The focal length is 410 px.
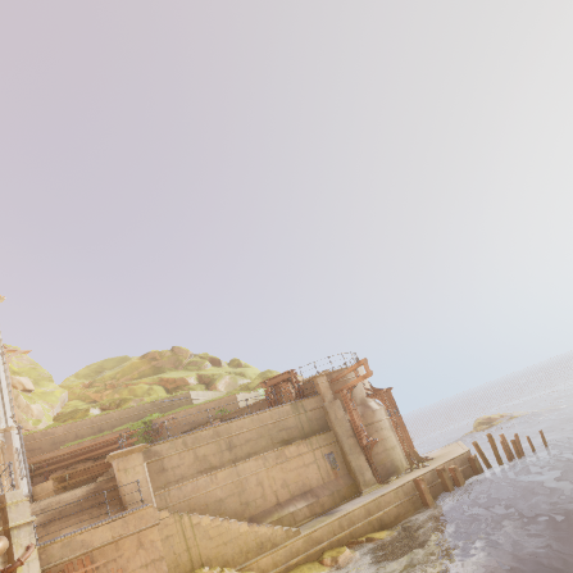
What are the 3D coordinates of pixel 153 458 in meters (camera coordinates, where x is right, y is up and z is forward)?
(-6.05, -8.03, 18.27)

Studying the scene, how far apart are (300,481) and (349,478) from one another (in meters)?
2.86

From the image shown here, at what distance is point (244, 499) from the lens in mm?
18666

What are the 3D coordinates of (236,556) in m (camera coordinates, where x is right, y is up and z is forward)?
(-1.95, -10.72, 15.02)

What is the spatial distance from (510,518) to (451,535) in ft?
8.58

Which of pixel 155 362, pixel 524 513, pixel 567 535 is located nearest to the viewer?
pixel 567 535

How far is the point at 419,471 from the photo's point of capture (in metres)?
21.3

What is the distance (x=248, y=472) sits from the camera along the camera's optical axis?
764 inches

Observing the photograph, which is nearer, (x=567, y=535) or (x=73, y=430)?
(x=567, y=535)

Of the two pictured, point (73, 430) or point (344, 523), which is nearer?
point (344, 523)

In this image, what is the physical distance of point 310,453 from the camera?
834 inches

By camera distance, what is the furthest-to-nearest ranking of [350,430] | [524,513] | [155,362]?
[155,362] → [350,430] → [524,513]

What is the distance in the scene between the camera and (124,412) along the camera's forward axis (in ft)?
90.1

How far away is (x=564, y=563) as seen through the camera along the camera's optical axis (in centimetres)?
1077

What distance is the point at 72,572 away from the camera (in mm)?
12943

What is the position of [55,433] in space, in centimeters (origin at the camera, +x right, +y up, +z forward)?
(-1438, -951, 2559)

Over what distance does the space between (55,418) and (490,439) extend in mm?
30480

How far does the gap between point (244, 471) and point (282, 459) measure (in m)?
2.15

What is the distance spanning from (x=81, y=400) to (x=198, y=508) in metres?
23.9

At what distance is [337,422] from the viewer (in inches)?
885

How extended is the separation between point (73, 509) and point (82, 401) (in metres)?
22.0

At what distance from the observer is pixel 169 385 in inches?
1449

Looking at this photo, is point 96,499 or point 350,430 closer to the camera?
point 96,499
